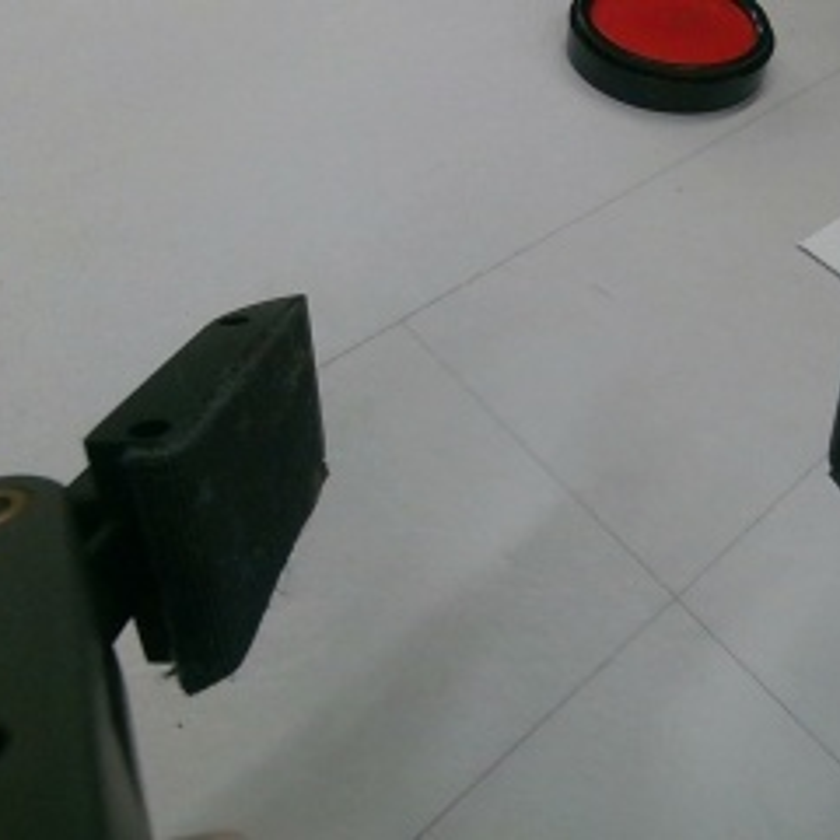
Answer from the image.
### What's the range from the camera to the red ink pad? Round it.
24cm

